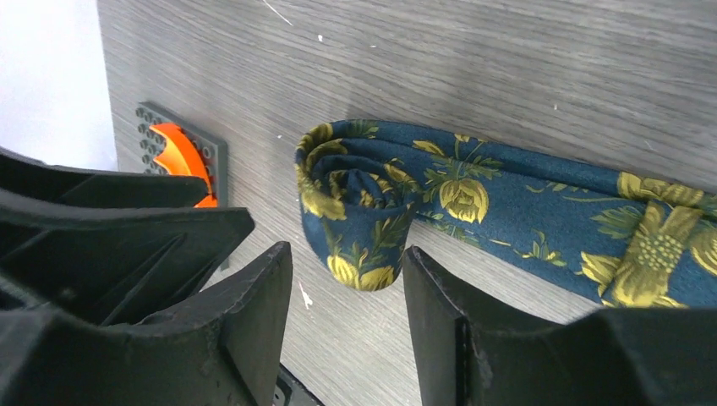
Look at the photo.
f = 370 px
**What's the z-distance of the spot at <672, 77> from the camera?**
12.2 cm, roughly.

**The spot at <637, 303> and the spot at <325, 27>: which of them is farther from the lens?**
The spot at <325, 27>, by depth.

**Camera-to-spot at <655, 299> range?**
The spot at <655, 299> sits about 13.1 cm away.

**Kindly provide the distance between the spot at <42, 114> and the spot at <466, 145>.**
Just about 48.7 cm.

**Tell me whether the spot at <466, 145> is closer to the camera than the spot at <701, 274>.**
no

**How far off is the spot at <42, 114> from whoever took this picture?**
It's roughly 41.7 cm from the lens.

**Next, the distance between the spot at <701, 274> and the spot at <672, 77>.**
roughly 6.7 cm

